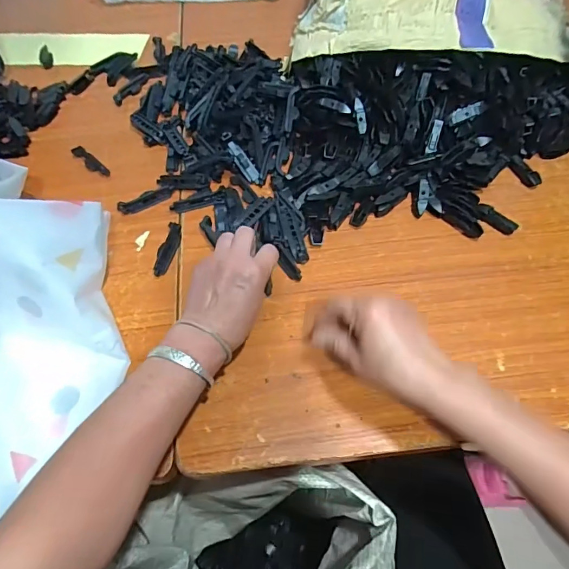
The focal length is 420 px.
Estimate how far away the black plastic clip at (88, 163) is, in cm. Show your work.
Endpoints: (74, 147), (107, 177)
Physical size ≈ 6.4 cm
Apparent size = sqrt((107 - 74)^2 + (177 - 147)^2) = 45 px
Distance = focal length * physical size / apparent size = 420 * 6.4 / 45 = 59.7 cm
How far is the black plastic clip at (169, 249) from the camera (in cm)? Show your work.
Endpoints: (179, 223), (156, 276)
Physical size ≈ 7.1 cm
Apparent size = sqrt((179 - 156)^2 + (276 - 223)^2) = 58 px
Distance = focal length * physical size / apparent size = 420 * 7.1 / 58 = 51.4 cm
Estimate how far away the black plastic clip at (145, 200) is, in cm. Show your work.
Endpoints: (119, 211), (173, 189)
Physical size ≈ 7.7 cm
Apparent size = sqrt((173 - 119)^2 + (211 - 189)^2) = 58 px
Distance = focal length * physical size / apparent size = 420 * 7.7 / 58 = 55.8 cm
